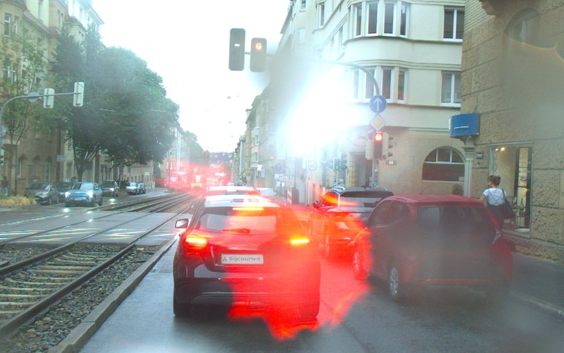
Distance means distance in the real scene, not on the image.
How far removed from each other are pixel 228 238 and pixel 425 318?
2813mm

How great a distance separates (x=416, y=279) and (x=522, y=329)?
1.71 m

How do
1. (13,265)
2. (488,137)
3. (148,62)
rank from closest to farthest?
(13,265) < (488,137) < (148,62)

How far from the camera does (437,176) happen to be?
40467 millimetres

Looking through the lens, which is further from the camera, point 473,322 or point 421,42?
point 421,42

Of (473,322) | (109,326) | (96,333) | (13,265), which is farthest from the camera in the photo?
(13,265)

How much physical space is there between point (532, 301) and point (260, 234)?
4.17 metres

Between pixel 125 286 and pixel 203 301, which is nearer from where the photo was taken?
pixel 203 301

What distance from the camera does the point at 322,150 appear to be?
47.1 meters

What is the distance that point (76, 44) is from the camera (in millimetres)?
56723

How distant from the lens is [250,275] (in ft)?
24.5

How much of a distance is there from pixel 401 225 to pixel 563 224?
5.94m

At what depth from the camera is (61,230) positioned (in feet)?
67.2

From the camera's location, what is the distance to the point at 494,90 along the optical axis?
1763cm

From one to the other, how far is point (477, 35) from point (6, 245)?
44.7ft

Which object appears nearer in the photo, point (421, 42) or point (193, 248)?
point (193, 248)

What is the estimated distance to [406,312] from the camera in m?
8.97

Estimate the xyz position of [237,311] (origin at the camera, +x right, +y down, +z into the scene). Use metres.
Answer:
(-0.54, 1.58, 8.12)

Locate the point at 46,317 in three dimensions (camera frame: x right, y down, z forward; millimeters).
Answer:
(-2875, 1641, 7907)

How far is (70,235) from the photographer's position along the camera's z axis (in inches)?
720

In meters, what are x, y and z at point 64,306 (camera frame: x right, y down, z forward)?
(-2.84, 1.62, 8.48)

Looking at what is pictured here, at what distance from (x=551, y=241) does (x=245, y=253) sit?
9.15m

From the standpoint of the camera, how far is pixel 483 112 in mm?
18313
